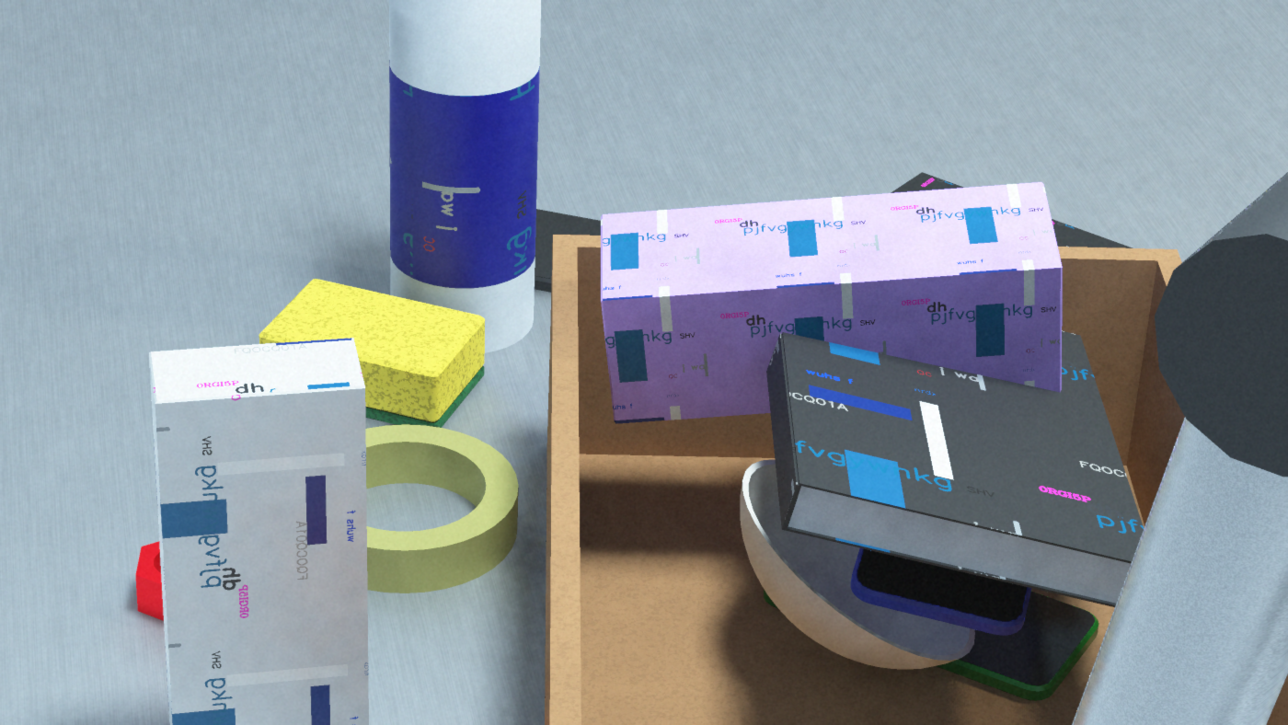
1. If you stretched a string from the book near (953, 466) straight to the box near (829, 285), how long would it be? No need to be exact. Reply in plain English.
They're about 0.1 m apart.
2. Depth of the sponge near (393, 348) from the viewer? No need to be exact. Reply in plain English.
Somewhere near 1.5 m.
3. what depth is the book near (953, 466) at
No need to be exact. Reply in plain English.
1.2 m from the camera.
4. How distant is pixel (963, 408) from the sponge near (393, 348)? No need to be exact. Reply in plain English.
Roughly 0.3 m.
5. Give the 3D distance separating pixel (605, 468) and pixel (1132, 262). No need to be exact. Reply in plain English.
0.3 m or so.
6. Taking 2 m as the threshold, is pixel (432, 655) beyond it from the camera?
No
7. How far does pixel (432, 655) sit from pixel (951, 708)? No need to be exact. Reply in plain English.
About 0.2 m.
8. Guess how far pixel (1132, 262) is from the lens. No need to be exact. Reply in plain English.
It's about 1.4 m away.
